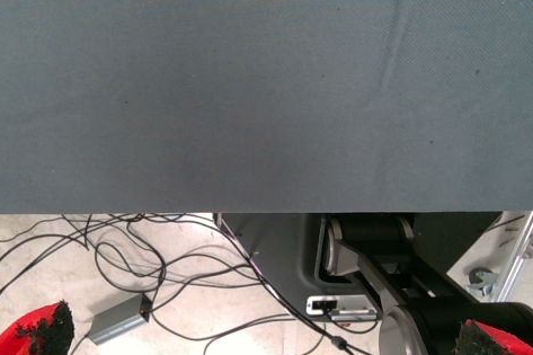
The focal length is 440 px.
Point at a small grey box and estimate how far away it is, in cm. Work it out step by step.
Position in the image: (130, 313)
Edge pixels: (89, 332), (152, 304)
Apparent size = √((152 - 89)² + (332 - 304)²) = 69 px
Actual size ≈ 23.7 cm
Distance from the camera = focal length × actual size / apparent size = 440 × 23.7 / 69 = 151.1 cm
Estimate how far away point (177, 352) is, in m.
1.64
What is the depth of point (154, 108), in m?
0.22
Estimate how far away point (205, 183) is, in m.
0.24
